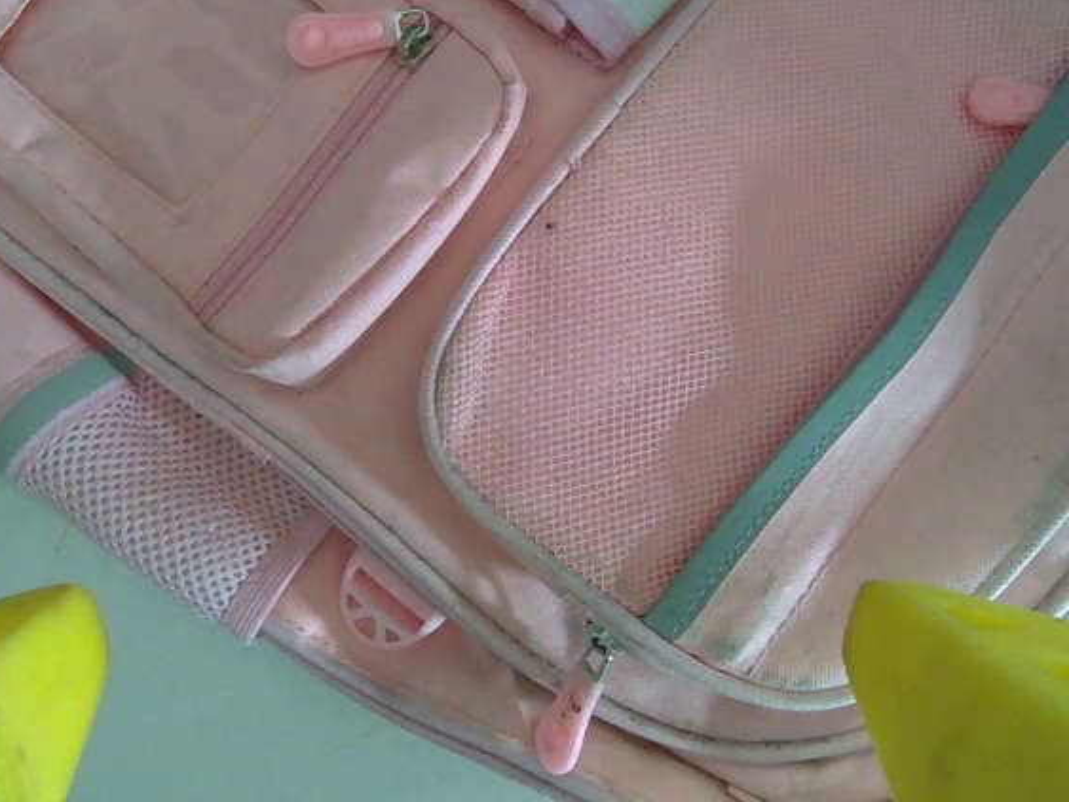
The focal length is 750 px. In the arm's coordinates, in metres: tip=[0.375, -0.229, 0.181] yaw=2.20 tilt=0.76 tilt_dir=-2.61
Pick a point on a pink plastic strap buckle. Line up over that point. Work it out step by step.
Pink plastic strap buckle: at (388, 616)
Where the gripper would land: (436, 601)
Error right in the picture ≈ -0.014 m
Error up in the picture ≈ -0.005 m
Picture right, in the arm's axes = (cos(yaw), sin(yaw)) = (cos(2.20), sin(2.20)) = (-0.589, 0.808)
Picture up, in the arm's axes = (-sin(yaw), cos(yaw)) = (-0.808, -0.589)
Move = error right * picture right + error up * picture up = -0.014 * (-0.589, 0.808) + (-0.005) * (-0.808, -0.589) = (0.012, -0.008) m
Target = tip + move = (0.375, -0.229) + (0.012, -0.008) = (0.387, -0.237) m
Length of the move = sqrt(0.012^2 + (-0.008)^2) = 0.014 m
Lined up to begin with (within 0.02 m)? 0.014 < 0.02, so yes
